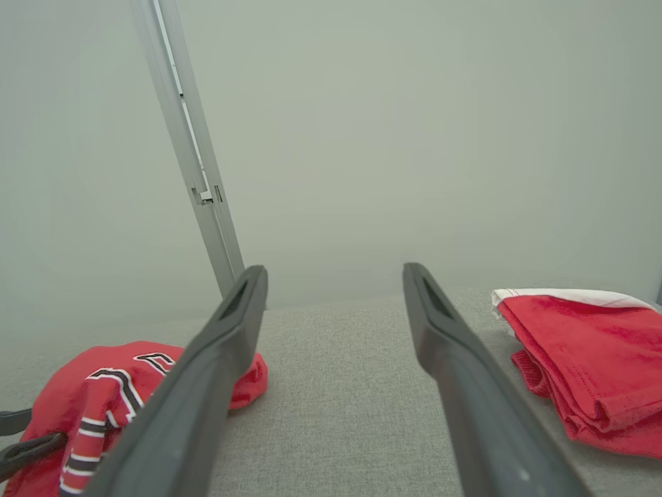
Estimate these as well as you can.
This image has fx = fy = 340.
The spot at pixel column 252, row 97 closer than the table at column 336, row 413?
no
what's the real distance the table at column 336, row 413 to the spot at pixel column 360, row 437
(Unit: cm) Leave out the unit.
3.0
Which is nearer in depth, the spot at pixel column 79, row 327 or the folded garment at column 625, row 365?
folded garment at column 625, row 365
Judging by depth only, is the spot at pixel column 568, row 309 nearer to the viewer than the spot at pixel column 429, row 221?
yes
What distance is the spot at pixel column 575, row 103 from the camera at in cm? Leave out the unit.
61.9
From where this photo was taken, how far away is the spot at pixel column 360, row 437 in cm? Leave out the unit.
26.3
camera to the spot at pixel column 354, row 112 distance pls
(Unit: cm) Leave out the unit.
64.0
